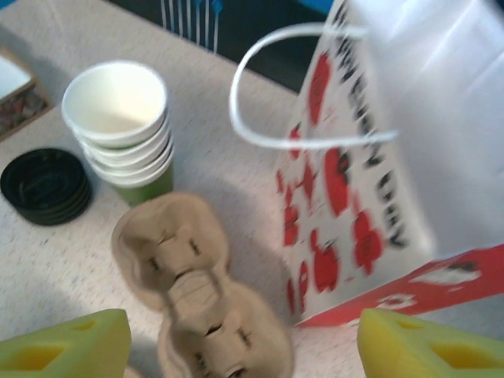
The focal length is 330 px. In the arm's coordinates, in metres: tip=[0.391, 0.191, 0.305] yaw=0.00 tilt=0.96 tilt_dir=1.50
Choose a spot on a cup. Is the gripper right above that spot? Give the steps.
Cup: pixel (114, 104)
Going straight down, the gripper lands at: (218, 364)
Error right in the picture ~ -0.108 m
Error up in the picture ~ 0.223 m
Picture right, in the arm's axes = (cos(yaw), sin(yaw)) = (cos(0.00), sin(0.00)) = (1.000, 0.000)
Picture up, in the arm's axes = (-sin(yaw), cos(yaw)) = (0.000, 1.000)
Move = error right * picture right + error up * picture up = -0.108 * (1.000, 0.000) + 0.223 * (0.000, 1.000) = (-0.108, 0.223) m
Target = tip + move = (0.391, 0.191) + (-0.108, 0.223) = (0.283, 0.414) m
Distance to move = sqrt((-0.108)**2 + 0.223**2) = 0.248 m
Lined up (within 0.02 m)? 0.248 >= 0.02, so no
